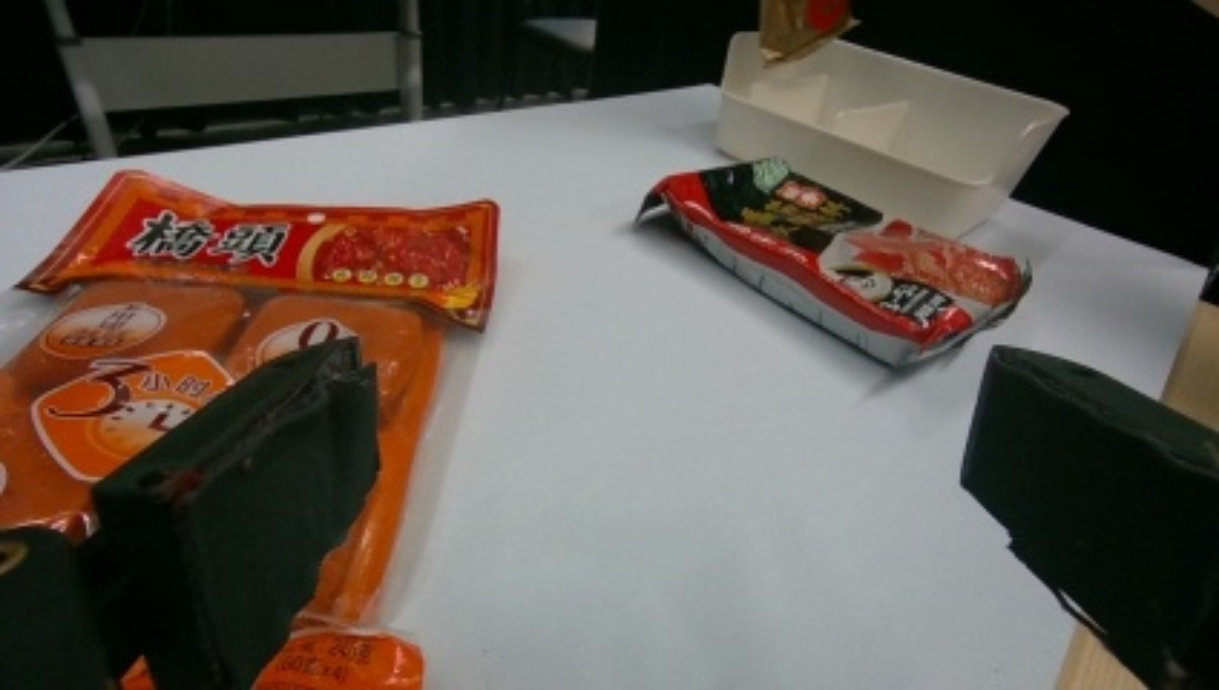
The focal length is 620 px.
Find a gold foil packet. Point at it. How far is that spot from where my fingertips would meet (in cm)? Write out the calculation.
Where the fingertips would meet: at (666, 381), depth ≈ 11.2 cm
Gold foil packet: at (815, 30), depth ≈ 49.2 cm
Ahead = object depth − fingertip depth = 49.2 − 11.2 = 38.0 cm
Right of the fingertips ≈ 15.5 cm
Down from the fingertips ≈ -25.7 cm
Straight-line distance = √(ahead² + right² + down²) = √(38.0² + 15.5² + (-25.7)²) = 48.4 cm
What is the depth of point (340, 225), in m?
0.311
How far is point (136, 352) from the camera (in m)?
0.205
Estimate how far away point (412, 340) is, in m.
0.244
